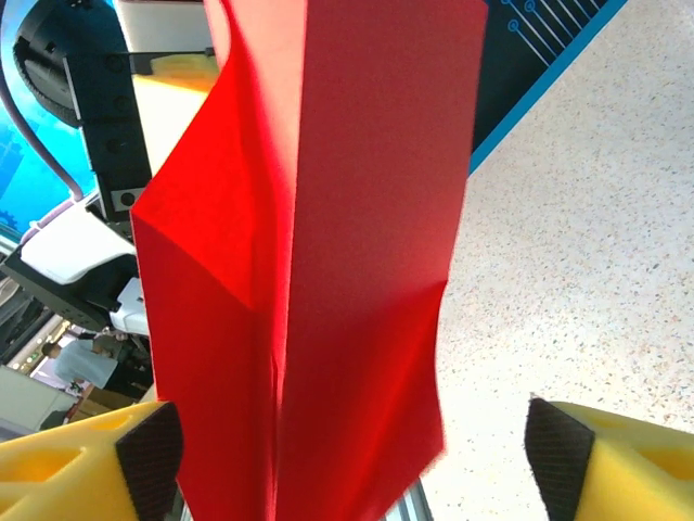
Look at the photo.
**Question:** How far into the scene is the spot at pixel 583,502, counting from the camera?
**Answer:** 7.2cm

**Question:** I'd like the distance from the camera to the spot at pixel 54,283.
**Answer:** 44.9cm

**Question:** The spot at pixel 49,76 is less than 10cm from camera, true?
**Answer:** no

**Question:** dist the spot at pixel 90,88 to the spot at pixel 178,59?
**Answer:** 4.6cm

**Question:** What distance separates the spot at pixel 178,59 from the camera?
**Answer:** 14.2cm

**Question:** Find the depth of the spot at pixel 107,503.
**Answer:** 6.7cm

